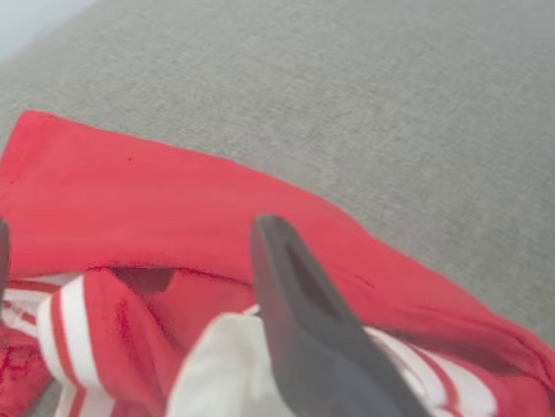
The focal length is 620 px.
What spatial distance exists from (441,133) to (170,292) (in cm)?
23.3

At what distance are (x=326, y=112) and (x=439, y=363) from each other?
225mm

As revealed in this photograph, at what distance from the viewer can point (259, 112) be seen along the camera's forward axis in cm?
36.8

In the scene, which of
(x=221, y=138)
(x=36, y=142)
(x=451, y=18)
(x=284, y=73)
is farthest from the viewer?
(x=451, y=18)

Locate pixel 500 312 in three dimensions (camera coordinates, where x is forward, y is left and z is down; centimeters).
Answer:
(28.5, -9.3, 4.4)

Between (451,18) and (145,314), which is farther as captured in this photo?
(451,18)

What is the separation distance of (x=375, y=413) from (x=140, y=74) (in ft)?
1.181

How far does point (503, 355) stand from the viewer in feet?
0.599

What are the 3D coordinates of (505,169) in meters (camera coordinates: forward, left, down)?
(0.349, -0.117, -0.021)

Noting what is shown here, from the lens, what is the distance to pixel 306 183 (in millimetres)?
328

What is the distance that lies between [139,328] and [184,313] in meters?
0.014

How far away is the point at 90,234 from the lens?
191mm

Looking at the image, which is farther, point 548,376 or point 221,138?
point 221,138

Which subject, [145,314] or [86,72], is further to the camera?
[86,72]

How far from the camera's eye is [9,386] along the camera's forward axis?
226 mm

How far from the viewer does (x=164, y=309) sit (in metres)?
0.178

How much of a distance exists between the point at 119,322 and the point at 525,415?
0.110 meters

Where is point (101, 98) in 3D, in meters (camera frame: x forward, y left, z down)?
(0.377, 0.112, -0.071)

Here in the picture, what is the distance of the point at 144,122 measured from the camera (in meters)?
0.358

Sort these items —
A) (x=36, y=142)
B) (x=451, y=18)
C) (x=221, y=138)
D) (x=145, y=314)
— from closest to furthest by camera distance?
(x=145, y=314)
(x=36, y=142)
(x=221, y=138)
(x=451, y=18)

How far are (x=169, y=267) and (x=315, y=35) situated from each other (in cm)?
29.8

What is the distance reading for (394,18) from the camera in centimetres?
46.1

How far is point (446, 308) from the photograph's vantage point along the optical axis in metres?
0.188
